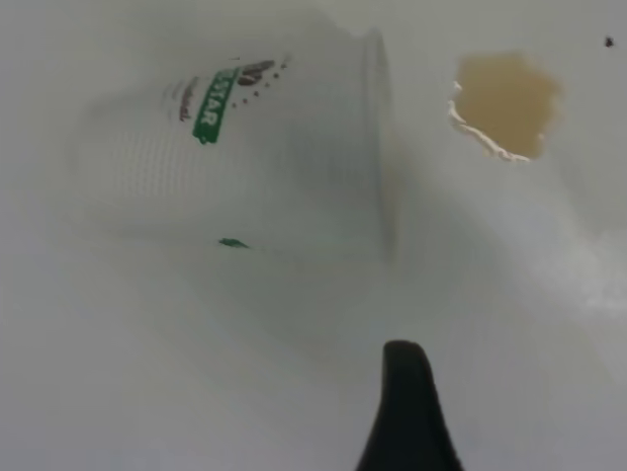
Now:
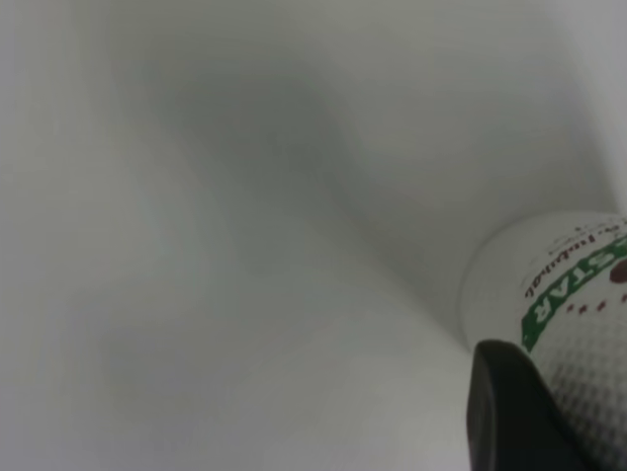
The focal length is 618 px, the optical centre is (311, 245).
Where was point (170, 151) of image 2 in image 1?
[39, 220]
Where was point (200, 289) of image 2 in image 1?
[89, 293]
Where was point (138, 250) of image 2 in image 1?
[45, 283]
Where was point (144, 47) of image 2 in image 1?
[2, 169]
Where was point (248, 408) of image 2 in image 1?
[147, 355]
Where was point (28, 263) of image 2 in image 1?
out of view
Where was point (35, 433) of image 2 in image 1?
[34, 410]
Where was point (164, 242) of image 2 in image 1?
[57, 273]
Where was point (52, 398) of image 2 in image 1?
[35, 386]
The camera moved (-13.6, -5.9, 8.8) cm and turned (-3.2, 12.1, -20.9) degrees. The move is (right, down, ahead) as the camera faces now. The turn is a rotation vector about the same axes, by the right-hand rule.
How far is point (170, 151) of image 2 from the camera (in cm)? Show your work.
Match in image 1: (39, 220)
Lens distortion: small
Corrected for the turn = (39, 220) rotated by (3.2, -12.1, 20.9) degrees = (-97, 46)
Parallax in x = -97 − 170 = -267 px
Pixels from centre = -97 − 311 = -408 px
Depth = (focal length × move right − pixels from centre × move ahead) ÷ parallax = (618 × (-13.6) − (-408) × 8.8) ÷ (-267) = (-8404.8 − (-3590.4)) ÷ (-267) = -4814.4 ÷ (-267) = 18.0 cm
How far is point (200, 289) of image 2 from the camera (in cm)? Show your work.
Match in image 1: (89, 293)
Lens distortion: small
Corrected for the turn = (89, 293) rotated by (3.2, -12.1, 20.9) degrees = (-67, 146)
Parallax in x = -67 − 200 = -267 px
Pixels from centre = -67 − 311 = -378 px
Depth = (focal length × move right − pixels from centre × move ahead) ÷ parallax = (618 × (-13.6) − (-378) × 8.8) ÷ (-267) = (-8404.8 − (-3326.4)) ÷ (-267) = -5078.4 ÷ (-267) = 19.0 cm
